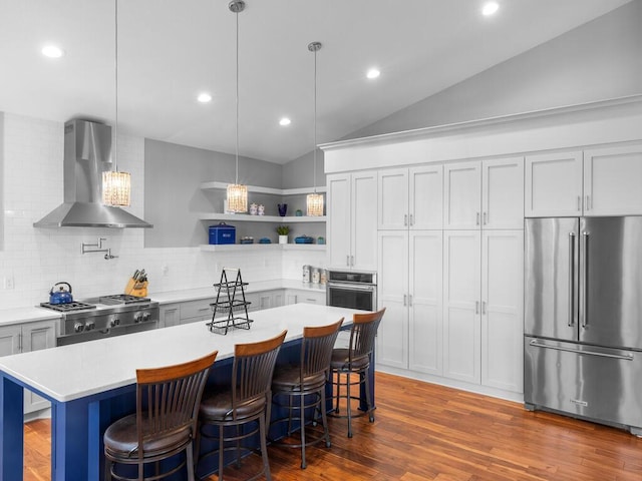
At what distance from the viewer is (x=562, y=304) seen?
4.02m

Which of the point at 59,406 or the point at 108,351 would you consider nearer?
the point at 59,406

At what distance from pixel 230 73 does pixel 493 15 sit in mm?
2594

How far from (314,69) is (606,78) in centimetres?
302

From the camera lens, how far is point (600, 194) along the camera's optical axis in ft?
12.8

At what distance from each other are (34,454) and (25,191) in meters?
2.50

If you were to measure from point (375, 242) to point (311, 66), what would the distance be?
7.02 ft

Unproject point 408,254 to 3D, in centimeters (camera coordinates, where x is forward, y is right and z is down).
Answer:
(505, 102, 16)

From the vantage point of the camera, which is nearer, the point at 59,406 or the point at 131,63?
the point at 59,406

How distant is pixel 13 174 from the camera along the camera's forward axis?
4301 millimetres

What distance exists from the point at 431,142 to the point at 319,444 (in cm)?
329

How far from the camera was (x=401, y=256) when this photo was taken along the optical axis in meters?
5.11

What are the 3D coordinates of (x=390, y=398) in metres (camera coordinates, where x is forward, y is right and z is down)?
(4.47, 0.72, 1.62)

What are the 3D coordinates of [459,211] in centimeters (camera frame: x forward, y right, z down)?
(470, 150, -31)

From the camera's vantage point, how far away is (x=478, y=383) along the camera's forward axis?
4590mm

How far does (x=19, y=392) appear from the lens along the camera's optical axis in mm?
2576

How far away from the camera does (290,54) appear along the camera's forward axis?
423 centimetres

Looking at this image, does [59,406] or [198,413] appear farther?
[198,413]

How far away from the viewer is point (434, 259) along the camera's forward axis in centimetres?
487

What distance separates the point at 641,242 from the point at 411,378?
2.70 meters

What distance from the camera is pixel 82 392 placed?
2.02 m

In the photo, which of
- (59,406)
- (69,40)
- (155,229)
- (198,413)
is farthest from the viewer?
(155,229)

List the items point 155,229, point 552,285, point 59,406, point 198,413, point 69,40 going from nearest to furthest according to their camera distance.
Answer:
point 59,406 → point 198,413 → point 69,40 → point 552,285 → point 155,229
